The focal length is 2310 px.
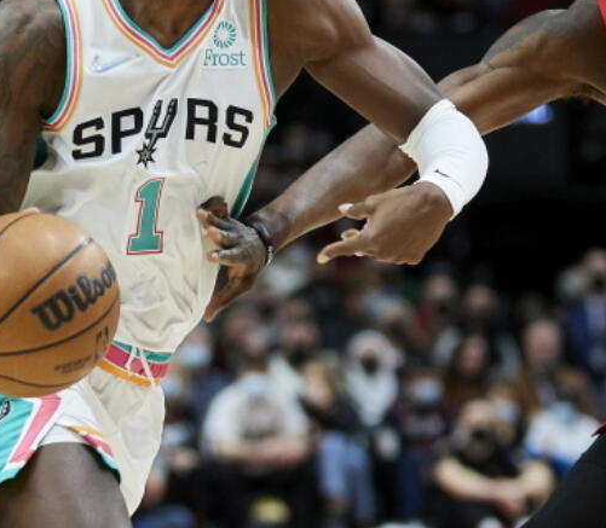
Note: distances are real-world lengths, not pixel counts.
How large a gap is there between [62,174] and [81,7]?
1.02 feet

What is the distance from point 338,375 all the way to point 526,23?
11.9 metres

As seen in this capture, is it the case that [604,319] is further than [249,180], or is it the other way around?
[604,319]

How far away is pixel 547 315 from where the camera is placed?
17.9 metres

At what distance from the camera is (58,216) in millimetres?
4115

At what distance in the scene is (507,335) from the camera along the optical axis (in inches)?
704

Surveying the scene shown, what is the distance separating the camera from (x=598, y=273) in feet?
58.4

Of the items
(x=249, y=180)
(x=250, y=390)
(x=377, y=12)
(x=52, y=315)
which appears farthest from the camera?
(x=377, y=12)

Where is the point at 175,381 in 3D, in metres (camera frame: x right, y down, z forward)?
(-0.88, 0.81, 16.02)

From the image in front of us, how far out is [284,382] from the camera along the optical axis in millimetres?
15961

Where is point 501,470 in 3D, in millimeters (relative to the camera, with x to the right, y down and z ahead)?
(1334, 1392, 15582)

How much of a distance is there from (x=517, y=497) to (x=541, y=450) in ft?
1.73

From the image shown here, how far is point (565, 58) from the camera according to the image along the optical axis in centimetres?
453

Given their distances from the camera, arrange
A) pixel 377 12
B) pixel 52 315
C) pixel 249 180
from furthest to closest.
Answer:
pixel 377 12 > pixel 249 180 > pixel 52 315

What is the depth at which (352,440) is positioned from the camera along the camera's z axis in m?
16.0

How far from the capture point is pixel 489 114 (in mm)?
4657

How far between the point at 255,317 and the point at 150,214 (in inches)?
500

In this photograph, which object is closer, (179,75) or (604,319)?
(179,75)

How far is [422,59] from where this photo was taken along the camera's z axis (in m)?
19.1

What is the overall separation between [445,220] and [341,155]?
0.39 m

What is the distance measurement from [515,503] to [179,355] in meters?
2.59

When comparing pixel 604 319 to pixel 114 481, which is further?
pixel 604 319

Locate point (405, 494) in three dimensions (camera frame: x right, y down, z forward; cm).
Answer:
(72, 162, 1619)
